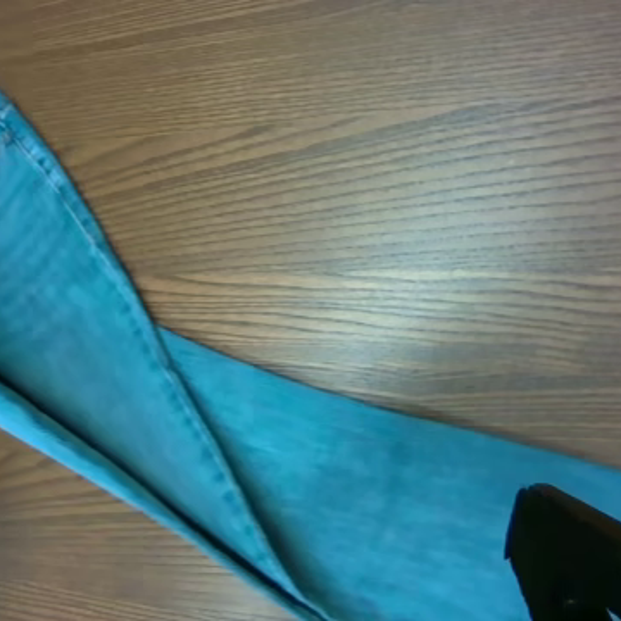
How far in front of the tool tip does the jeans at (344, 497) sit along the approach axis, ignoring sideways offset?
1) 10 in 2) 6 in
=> 1
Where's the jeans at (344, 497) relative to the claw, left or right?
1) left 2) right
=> 2
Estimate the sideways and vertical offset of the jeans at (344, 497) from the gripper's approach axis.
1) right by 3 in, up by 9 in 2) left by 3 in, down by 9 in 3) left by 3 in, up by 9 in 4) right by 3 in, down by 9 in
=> 4
